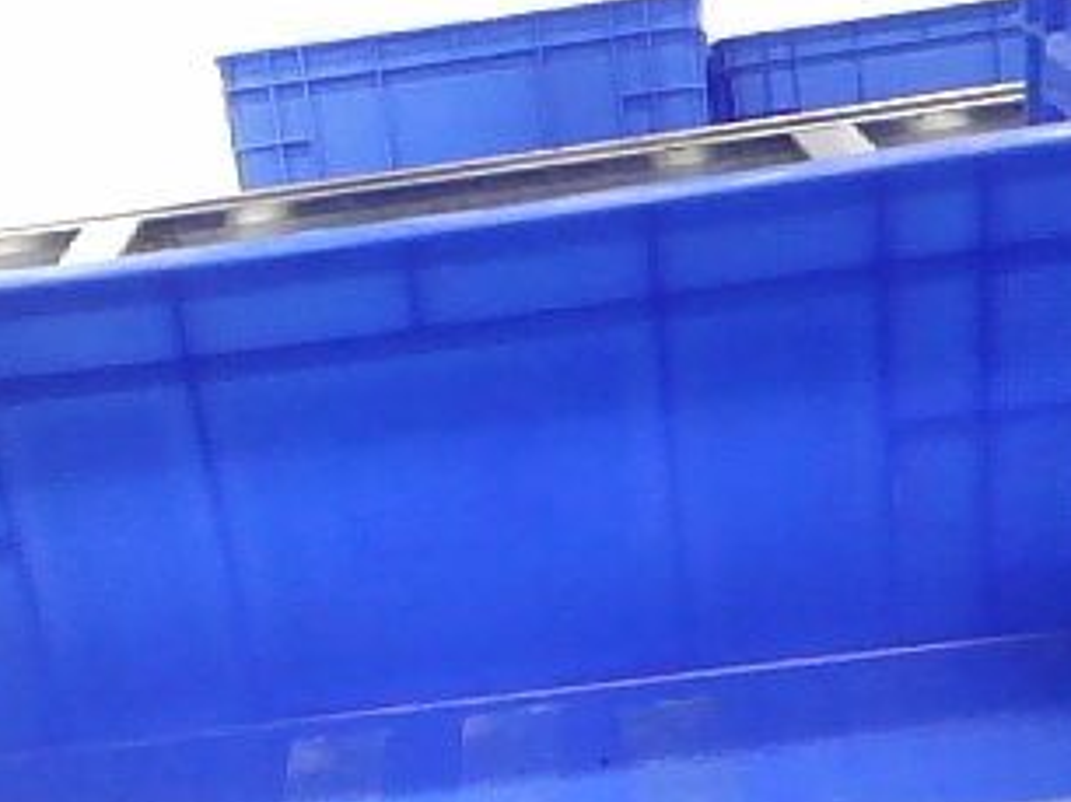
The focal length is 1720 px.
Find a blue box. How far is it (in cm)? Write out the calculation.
Position in the image: (607, 68)
Edge pixels: (234, 124), (705, 57)
Size in pixels = √((705 - 234)² + (124 - 57)²) = 476 px
Real size ≈ 42.6 cm
Distance from the camera = focal length · real size / size in pixels = 1720 · 42.6 / 476 = 153.9 cm
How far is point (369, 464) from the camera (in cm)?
52.1
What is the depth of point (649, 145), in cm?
118.9
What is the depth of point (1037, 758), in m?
0.493
